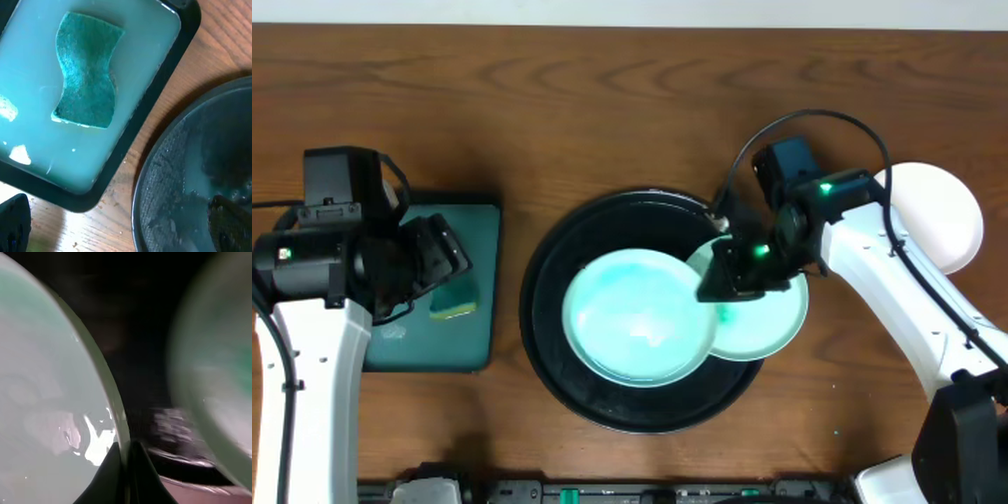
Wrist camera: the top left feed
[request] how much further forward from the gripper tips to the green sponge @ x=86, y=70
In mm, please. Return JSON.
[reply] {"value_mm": 177}
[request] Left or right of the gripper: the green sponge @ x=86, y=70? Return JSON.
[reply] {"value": "left"}
